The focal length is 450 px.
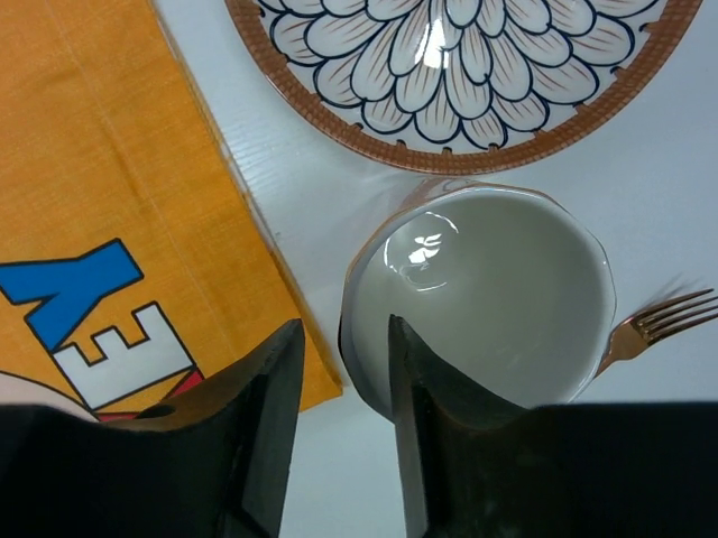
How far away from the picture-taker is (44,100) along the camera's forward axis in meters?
0.212

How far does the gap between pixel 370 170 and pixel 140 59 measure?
122 millimetres

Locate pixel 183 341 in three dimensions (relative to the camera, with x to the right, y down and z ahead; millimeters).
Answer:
(-100, 39, 248)

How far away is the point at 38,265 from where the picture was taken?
0.233m

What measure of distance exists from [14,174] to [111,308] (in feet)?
0.268

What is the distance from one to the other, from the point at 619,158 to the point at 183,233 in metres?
0.234

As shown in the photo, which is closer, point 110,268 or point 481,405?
point 481,405

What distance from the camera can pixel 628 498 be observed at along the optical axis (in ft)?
0.098

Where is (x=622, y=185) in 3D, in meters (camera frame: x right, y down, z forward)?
(0.140, -0.047, 0.237)

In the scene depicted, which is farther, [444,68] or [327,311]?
[327,311]

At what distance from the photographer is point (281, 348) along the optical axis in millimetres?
113

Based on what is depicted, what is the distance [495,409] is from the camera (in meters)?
0.075

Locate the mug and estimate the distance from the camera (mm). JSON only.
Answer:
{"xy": [482, 291], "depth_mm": 203}

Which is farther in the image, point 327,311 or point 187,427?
point 327,311

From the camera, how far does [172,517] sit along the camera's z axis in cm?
5.6

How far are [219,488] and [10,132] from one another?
0.236 meters

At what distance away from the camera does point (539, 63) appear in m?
0.208

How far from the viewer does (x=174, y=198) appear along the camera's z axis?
22.7 cm
